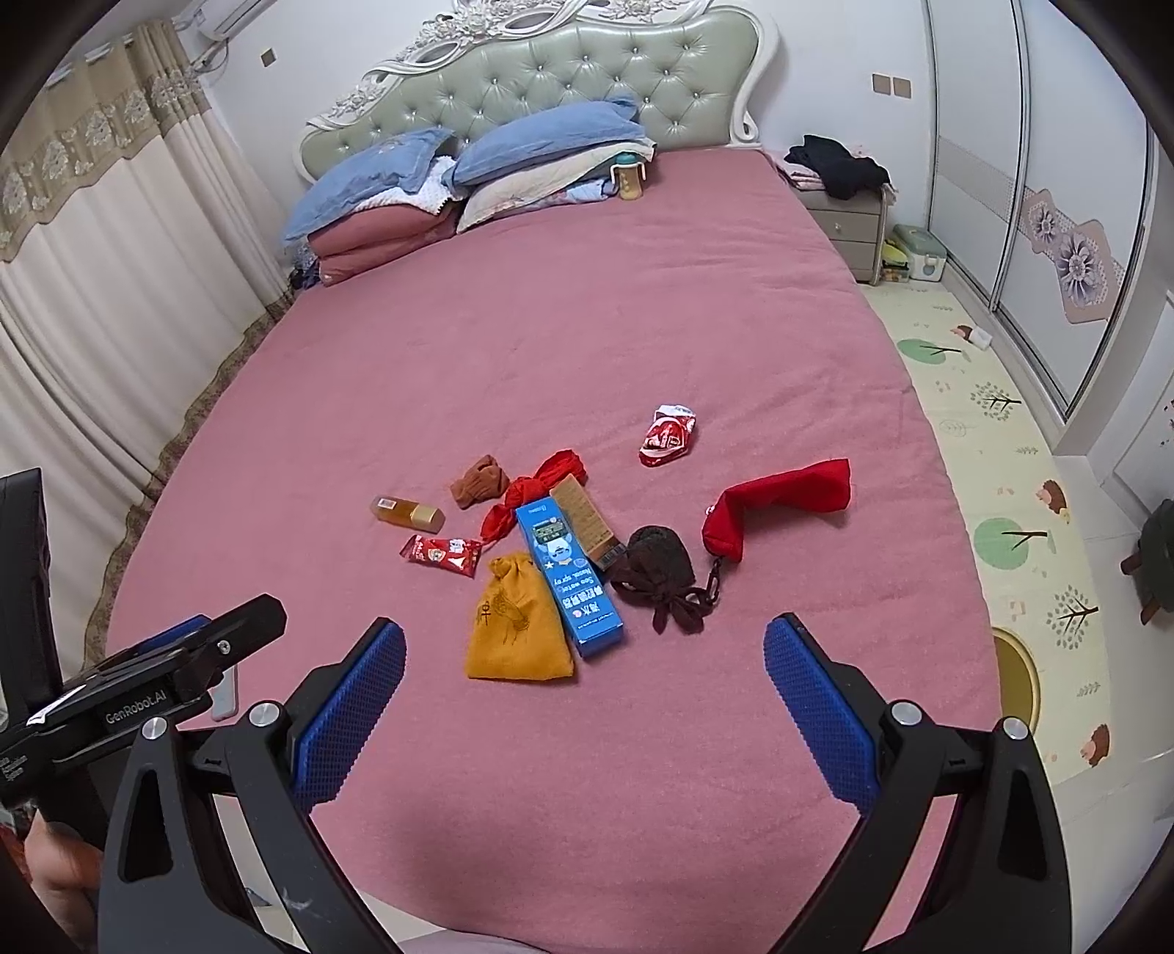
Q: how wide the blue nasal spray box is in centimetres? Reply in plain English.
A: I'd put it at 4.6 centimeters.
